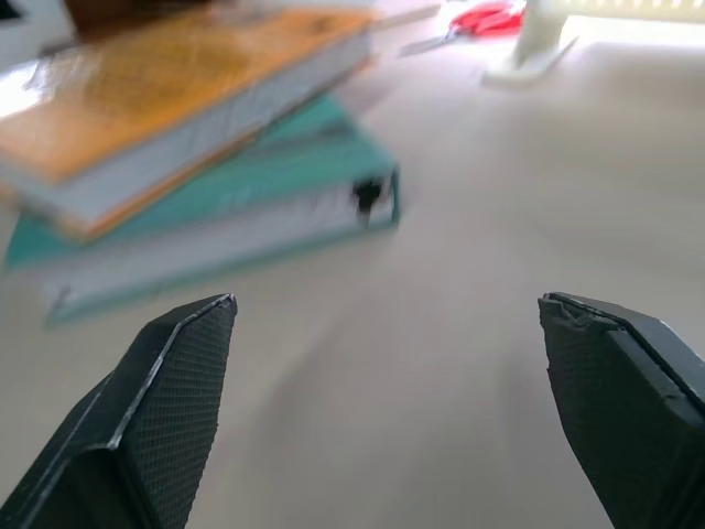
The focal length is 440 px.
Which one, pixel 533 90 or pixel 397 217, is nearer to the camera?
pixel 397 217

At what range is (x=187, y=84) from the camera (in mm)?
197

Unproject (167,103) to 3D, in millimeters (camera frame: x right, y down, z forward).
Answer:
(-75, -68, 182)

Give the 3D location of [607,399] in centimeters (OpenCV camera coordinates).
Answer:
(4.3, 2.3, 7.1)

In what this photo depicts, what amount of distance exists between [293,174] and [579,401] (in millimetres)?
139

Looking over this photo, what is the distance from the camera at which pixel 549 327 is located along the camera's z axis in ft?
0.306

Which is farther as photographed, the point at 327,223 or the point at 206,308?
the point at 327,223

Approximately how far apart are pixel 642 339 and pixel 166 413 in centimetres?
7.5

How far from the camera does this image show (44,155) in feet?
0.506

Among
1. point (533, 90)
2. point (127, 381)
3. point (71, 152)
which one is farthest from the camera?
point (533, 90)

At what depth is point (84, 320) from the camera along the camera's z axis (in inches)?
6.43

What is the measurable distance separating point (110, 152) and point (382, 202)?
10.6 centimetres

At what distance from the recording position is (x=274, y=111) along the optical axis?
0.216 m

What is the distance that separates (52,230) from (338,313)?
11.6 cm

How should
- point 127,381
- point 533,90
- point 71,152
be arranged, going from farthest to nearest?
point 533,90
point 71,152
point 127,381

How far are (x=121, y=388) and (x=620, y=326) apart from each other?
79 millimetres

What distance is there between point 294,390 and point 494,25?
1.162ft

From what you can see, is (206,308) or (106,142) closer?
(206,308)

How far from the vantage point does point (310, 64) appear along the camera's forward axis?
228 mm

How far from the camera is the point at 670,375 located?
62 mm

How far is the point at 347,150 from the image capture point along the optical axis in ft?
0.638

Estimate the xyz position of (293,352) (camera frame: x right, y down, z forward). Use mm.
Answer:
(-17, 28, 138)

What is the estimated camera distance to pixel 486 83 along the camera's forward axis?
284mm
